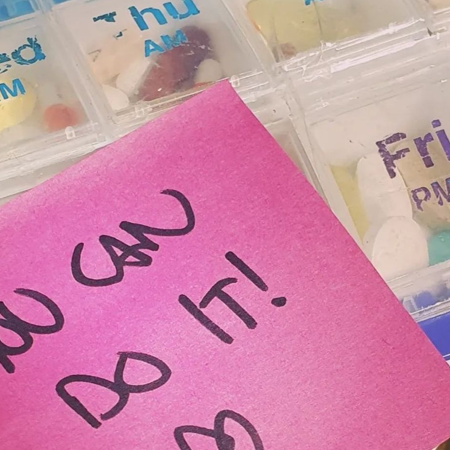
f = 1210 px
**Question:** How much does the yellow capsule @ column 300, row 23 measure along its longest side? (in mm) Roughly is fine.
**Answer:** 21

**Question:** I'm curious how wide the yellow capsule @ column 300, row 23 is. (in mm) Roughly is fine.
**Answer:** 10

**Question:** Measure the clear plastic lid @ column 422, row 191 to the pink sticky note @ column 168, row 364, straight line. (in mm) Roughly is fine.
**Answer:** 59

